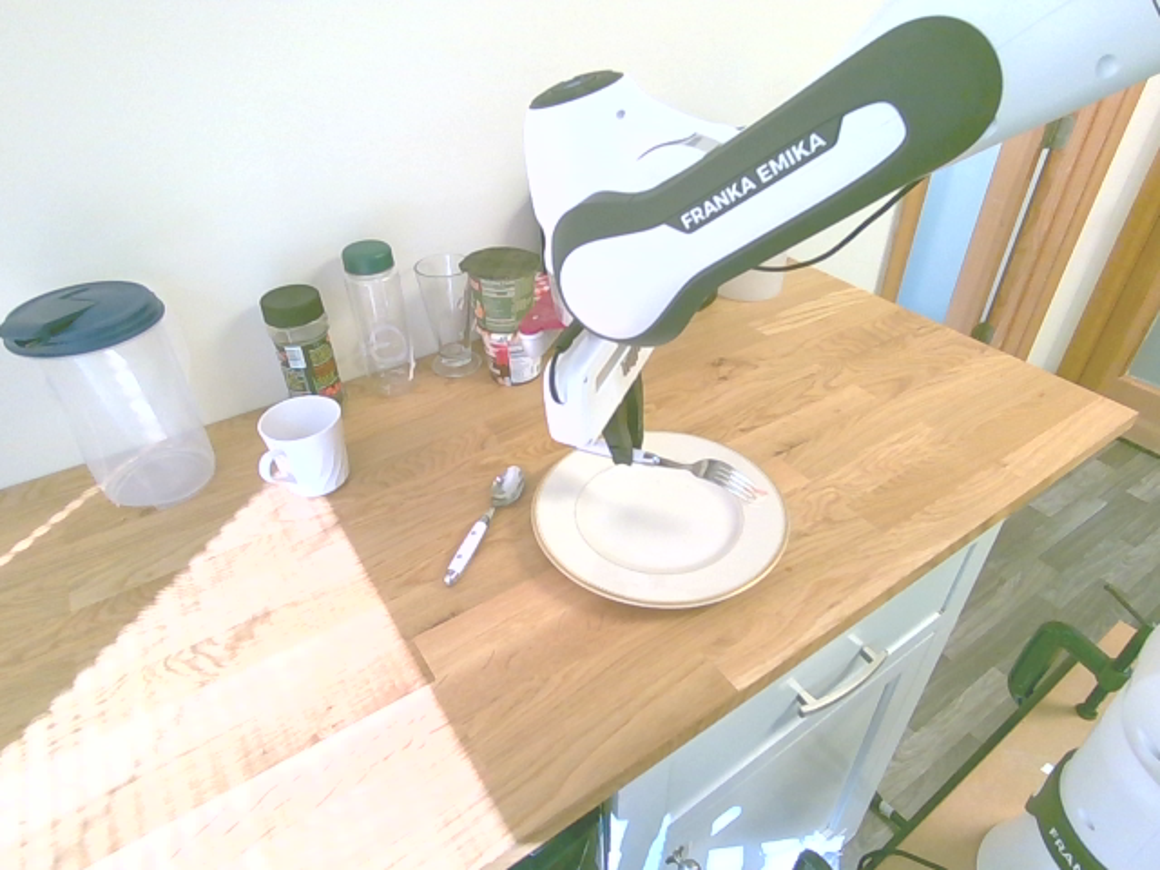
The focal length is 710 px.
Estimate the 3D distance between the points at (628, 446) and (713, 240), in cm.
32.7
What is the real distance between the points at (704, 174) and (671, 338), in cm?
10.3
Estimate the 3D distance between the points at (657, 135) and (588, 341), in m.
0.17
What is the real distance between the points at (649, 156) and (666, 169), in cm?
3.4
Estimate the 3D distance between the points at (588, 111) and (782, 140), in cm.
17.4
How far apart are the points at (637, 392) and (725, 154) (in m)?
0.34
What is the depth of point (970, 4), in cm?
29.1
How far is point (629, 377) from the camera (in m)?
0.63
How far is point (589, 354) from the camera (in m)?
0.56
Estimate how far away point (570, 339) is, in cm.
54.8
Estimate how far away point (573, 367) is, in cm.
54.8
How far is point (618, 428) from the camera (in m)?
0.66
